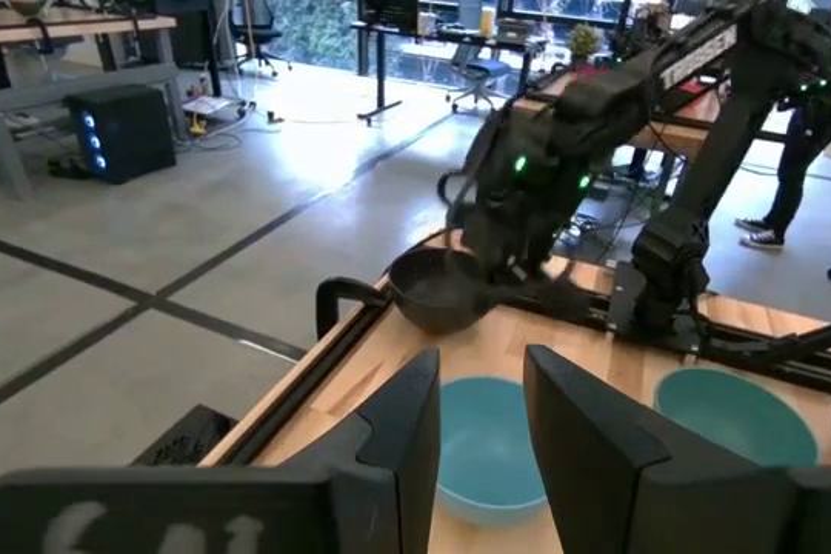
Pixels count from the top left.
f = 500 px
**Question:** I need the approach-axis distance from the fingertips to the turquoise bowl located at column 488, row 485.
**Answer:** In the pointing direction, the distance still to close between the jaws and the turquoise bowl located at column 488, row 485 is 11.3 in.

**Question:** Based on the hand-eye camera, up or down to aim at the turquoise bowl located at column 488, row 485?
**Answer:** Seen from the hand camera, aiming at the turquoise bowl located at column 488, row 485 calls for a shift down.

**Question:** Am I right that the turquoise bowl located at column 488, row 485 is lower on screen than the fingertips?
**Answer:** Yes.

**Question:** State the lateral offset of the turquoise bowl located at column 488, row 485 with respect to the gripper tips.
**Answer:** In the left-right direction, the turquoise bowl located at column 488, row 485 is displaced from the claw by 1.6 in right.

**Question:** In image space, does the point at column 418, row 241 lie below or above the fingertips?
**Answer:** The point at column 418, row 241 appears above the fingertips in the picture.

